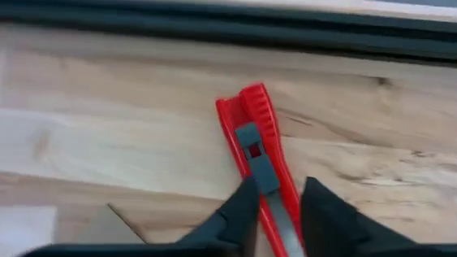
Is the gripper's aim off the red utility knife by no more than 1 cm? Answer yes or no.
No.
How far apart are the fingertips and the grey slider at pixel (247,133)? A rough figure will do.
Roughly 6 cm.
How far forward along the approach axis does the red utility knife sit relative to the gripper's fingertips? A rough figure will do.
Roughly 7 cm.
